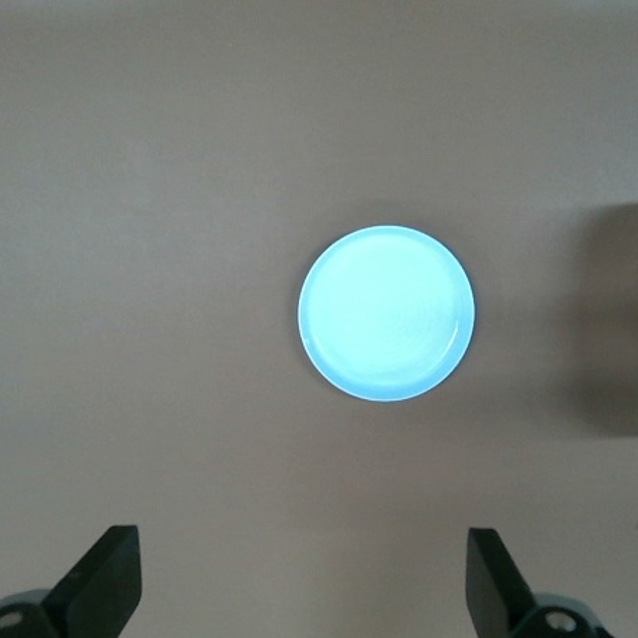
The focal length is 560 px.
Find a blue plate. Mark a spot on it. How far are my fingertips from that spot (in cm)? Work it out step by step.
Where the fingertips would meet: pixel (303, 559), depth ≈ 16.4 cm
Blue plate: pixel (385, 303), depth ≈ 59.5 cm
Ahead = object depth - fingertip depth = 59.5 - 16.4 = 43.1 cm
Right of the fingertips ≈ 6.1 cm
Down from the fingertips ≈ -11.1 cm
Distance = √(ahead² + right² + down²) = √(43.1² + 6.1² + (-11.1)²) = 44.9 cm
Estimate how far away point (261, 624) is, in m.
0.66
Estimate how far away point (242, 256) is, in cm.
59.6
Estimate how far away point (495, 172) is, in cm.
58.2
